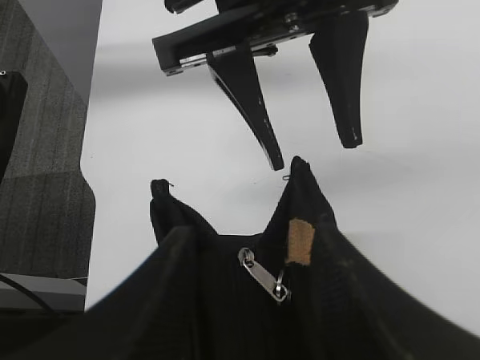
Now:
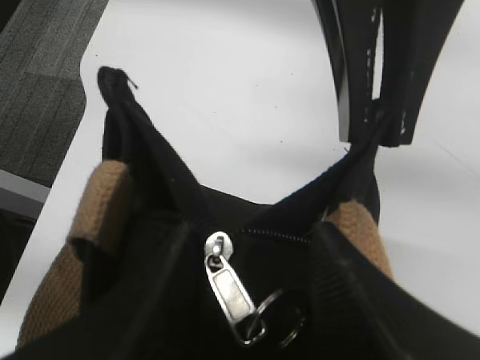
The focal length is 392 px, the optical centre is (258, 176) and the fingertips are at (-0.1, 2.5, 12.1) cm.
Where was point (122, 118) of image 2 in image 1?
[173, 207]
